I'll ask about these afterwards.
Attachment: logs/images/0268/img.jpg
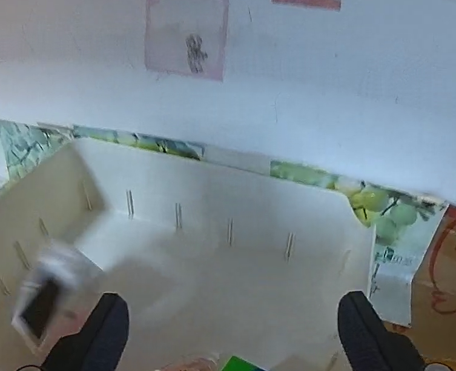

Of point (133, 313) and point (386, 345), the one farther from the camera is point (133, 313).
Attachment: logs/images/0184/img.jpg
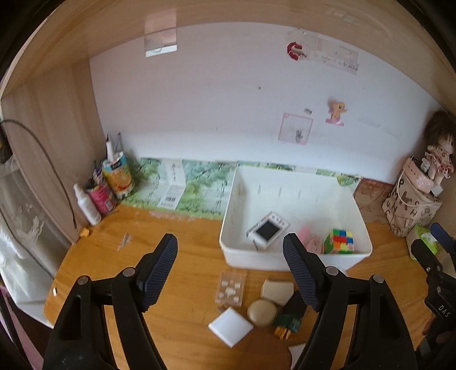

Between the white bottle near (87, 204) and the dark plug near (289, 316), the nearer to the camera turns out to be the dark plug.
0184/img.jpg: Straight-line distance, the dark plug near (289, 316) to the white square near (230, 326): 9.5 centimeters.
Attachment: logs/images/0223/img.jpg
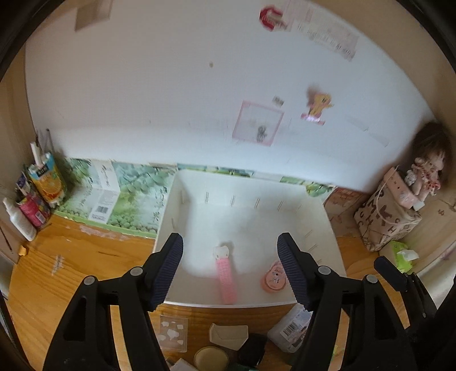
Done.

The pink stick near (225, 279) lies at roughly 26.5 centimeters from the camera.
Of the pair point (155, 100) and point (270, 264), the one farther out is point (270, 264).
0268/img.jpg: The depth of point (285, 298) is 31.1 centimeters.
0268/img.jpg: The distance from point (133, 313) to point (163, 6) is 25.0 centimeters.
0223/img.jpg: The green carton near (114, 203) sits 33.9 centimeters from the camera.
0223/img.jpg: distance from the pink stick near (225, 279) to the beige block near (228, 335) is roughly 9.9 centimeters
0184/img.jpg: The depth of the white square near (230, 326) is 21.3 centimeters.
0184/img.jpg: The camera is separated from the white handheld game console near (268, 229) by 36.3 centimeters.
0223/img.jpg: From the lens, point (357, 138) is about 27.4 centimeters away.
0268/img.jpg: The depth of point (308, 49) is 25.0 centimeters.
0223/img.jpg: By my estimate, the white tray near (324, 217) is 31.0 centimeters from the camera.
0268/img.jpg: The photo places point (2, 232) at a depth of 29.0 centimeters.
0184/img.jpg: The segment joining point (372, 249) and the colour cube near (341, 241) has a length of 15.9 centimeters.
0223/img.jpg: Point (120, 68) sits 18.0 centimeters from the camera.
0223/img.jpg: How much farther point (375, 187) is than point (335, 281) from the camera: 31.3 centimeters.
